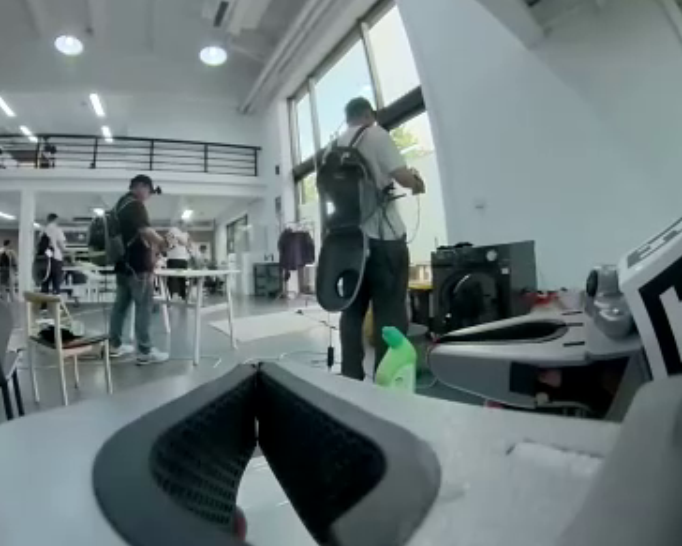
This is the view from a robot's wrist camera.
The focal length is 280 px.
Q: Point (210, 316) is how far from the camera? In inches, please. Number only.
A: 151.8
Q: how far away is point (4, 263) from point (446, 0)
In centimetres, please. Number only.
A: 783.6
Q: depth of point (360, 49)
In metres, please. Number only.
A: 3.524
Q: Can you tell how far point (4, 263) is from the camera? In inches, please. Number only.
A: 114.3
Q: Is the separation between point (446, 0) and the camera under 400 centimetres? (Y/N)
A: Y
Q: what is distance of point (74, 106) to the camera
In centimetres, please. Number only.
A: 359.2
